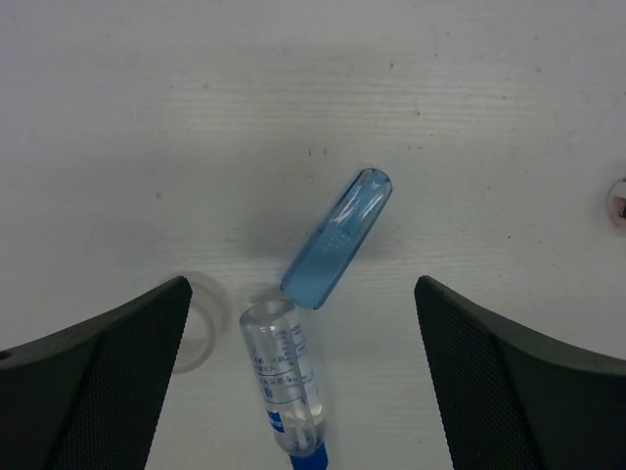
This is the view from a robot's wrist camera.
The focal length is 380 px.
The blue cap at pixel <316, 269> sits 2 inches from the gripper's fingertips.
